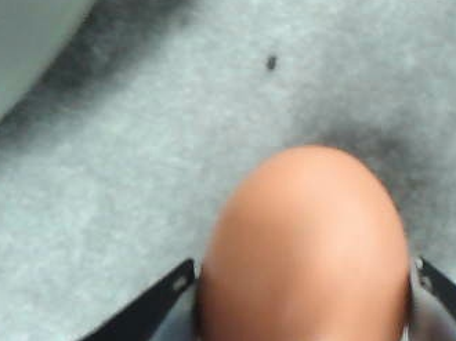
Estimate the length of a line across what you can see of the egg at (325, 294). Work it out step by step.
Actual span ≈ 4.0 cm
Edge pixels: (198, 294), (408, 294)
Span in the image = 408 − 198 = 210 px
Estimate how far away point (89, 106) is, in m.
0.16
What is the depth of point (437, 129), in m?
0.15
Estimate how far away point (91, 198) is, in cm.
15.6
